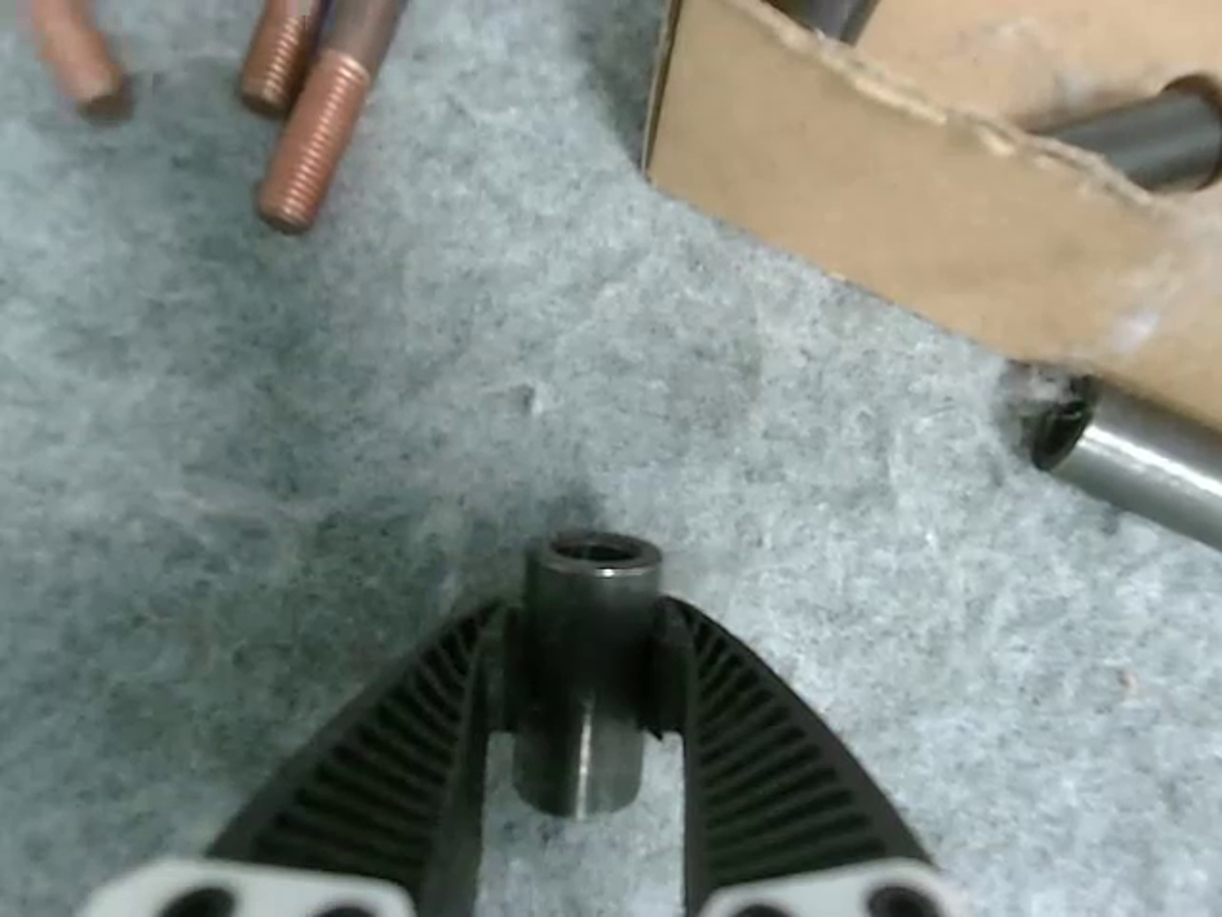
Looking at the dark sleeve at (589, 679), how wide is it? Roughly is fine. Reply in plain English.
Just about 2 cm.
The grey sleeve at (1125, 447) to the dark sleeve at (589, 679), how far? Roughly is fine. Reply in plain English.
Just about 10 cm.
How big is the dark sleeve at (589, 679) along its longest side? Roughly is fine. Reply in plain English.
around 4 cm
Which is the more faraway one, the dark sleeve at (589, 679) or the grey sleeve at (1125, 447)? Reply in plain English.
I'd go with the grey sleeve.
